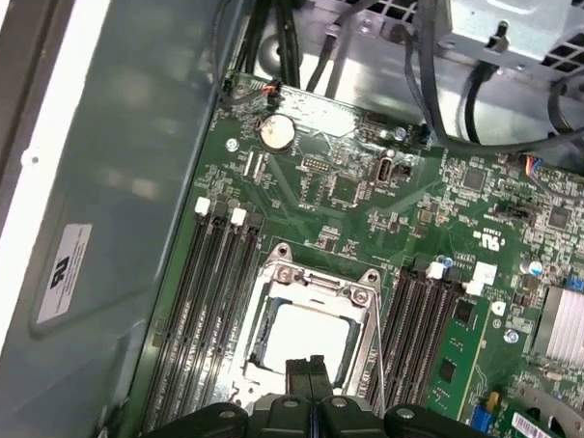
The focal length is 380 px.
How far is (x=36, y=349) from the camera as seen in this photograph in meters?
0.110

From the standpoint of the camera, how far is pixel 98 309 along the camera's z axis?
14.8 centimetres

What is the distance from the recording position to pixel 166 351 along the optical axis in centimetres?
22.0

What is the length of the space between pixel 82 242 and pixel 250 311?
0.397ft

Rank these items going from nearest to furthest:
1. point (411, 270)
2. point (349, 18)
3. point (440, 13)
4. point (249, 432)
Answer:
point (249, 432)
point (440, 13)
point (411, 270)
point (349, 18)

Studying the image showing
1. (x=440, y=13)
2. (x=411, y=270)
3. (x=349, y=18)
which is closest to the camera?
(x=440, y=13)

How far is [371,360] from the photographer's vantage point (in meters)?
0.226

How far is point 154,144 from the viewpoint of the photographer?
0.158 m

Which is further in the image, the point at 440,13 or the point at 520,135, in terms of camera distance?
the point at 520,135

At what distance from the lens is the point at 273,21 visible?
9.71 inches

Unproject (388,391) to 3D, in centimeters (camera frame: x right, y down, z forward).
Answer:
(5.7, 10.2, 22.5)

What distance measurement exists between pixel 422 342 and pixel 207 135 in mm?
177

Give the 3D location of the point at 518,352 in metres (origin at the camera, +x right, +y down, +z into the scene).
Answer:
(0.138, 0.082, 0.233)

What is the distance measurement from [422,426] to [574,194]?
0.209 m

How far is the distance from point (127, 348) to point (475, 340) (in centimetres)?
18.7

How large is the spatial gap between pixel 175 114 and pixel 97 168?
0.066 meters

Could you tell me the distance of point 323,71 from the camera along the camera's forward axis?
0.248m

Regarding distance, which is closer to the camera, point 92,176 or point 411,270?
point 92,176

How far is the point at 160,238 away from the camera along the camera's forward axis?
8.05 inches

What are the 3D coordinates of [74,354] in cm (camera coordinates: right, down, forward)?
(-8.1, 5.0, 13.9)

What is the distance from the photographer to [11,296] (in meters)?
0.075
